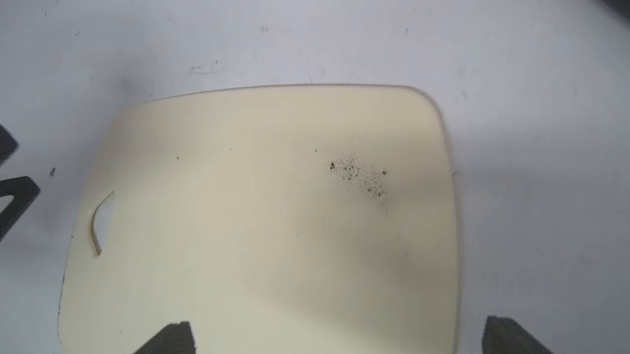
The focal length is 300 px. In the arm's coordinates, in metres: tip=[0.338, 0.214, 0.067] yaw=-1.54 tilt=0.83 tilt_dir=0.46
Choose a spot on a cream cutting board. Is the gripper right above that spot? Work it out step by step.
Cream cutting board: pixel (282, 235)
Spot straight below the gripper: (353, 299)
Offset right in the image ~ -0.038 m
Offset up in the image ~ 0.027 m
Image right, in the arm's axes = (cos(yaw), sin(yaw)) = (cos(-1.54), sin(-1.54)) = (0.031, -1.000)
Image up, in the arm's axes = (-sin(yaw), cos(yaw)) = (1.000, 0.031)
Move = offset right * image right + offset up * image up = -0.038 * (0.031, -1.000) + 0.027 * (1.000, 0.031) = (0.026, 0.039) m
Goal = tip + move = (0.338, 0.214) + (0.026, 0.039) = (0.364, 0.253) m
Length of the move = sqrt(0.026**2 + 0.039**2) = 0.047 m
Lined up (within 0.02 m)? 0.047 >= 0.02, so no
